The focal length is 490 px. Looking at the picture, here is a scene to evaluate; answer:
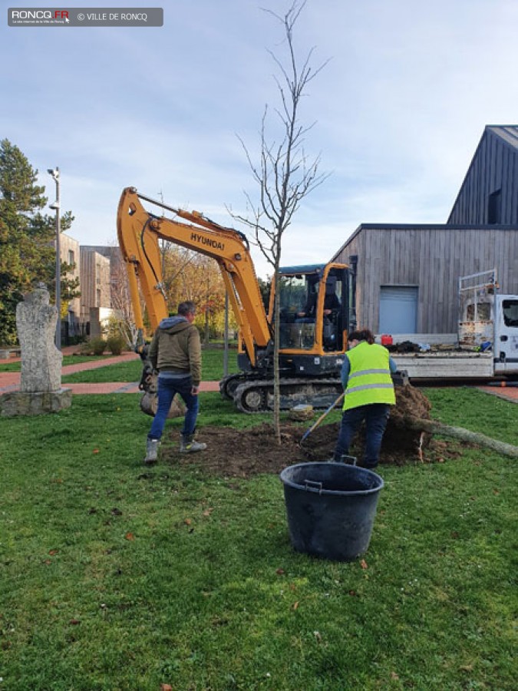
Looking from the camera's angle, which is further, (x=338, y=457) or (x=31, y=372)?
(x=31, y=372)

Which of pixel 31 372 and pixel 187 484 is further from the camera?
pixel 31 372

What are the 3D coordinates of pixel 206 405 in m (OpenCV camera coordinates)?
(-1.12, 1.27, 10.47)

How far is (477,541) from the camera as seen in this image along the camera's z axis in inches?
154

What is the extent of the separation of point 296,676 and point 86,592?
1.50 metres

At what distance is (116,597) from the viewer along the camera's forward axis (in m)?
3.10

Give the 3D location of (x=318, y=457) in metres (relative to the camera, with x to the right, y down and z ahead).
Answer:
(0.74, 1.40, 6.11)

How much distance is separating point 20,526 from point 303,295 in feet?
23.1

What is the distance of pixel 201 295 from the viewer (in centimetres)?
3183

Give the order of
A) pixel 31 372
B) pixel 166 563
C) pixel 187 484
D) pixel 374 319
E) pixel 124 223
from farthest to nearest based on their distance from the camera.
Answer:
pixel 374 319
pixel 31 372
pixel 124 223
pixel 187 484
pixel 166 563

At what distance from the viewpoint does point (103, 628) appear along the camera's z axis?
9.19ft

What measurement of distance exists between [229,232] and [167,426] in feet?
12.5

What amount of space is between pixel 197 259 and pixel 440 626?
1228 inches

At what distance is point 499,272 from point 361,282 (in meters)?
4.86

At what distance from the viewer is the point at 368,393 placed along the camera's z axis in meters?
5.43

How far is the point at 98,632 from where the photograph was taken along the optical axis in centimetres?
276

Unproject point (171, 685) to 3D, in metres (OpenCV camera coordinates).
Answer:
(-0.42, 1.65, 2.38)

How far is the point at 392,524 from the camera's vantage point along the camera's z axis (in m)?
4.21

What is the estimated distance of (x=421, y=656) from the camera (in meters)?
2.57

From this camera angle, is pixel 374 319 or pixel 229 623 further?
pixel 374 319

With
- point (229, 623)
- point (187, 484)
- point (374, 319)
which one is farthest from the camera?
point (374, 319)

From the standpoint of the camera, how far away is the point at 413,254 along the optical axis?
16.4 m

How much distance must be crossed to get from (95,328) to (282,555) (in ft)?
118
